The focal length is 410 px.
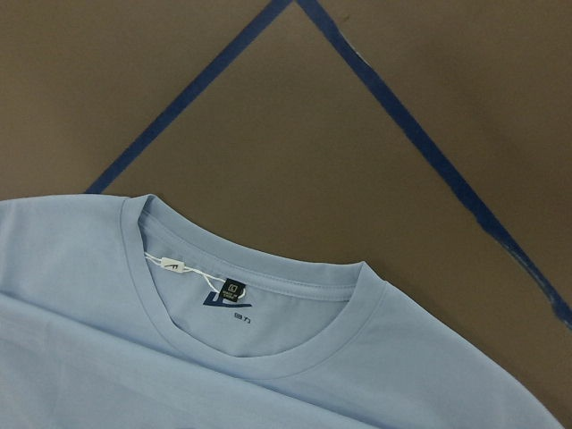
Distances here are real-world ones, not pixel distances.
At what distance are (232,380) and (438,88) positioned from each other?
24.1cm

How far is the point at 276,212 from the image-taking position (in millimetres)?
284

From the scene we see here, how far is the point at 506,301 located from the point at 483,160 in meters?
0.087

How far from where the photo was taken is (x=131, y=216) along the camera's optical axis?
1.021ft

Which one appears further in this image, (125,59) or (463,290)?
(125,59)

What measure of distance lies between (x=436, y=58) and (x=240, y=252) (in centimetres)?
17.8

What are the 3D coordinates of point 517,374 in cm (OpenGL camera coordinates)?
(14.3, -10.0, -25.6)

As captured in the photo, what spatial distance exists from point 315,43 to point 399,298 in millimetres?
173

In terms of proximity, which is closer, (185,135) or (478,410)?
(478,410)

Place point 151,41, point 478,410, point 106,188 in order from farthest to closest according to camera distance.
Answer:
point 106,188, point 151,41, point 478,410

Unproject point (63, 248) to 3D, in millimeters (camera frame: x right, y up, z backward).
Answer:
(-178, -28, -329)

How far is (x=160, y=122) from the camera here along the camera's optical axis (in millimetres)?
299

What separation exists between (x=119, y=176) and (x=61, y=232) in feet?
0.230

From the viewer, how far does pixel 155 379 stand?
1.032 ft

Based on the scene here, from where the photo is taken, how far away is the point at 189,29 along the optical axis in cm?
28.6

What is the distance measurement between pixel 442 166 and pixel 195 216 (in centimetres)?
17.1

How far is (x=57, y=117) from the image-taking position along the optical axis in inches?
12.55

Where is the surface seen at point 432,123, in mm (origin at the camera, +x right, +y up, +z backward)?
(89, 55, -252)

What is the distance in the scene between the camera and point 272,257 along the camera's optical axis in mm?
288

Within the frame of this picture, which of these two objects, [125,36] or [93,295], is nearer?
[125,36]

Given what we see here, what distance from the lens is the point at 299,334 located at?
0.288m

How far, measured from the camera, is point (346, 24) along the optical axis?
259 millimetres

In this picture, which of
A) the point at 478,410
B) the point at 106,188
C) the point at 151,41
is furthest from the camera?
the point at 106,188
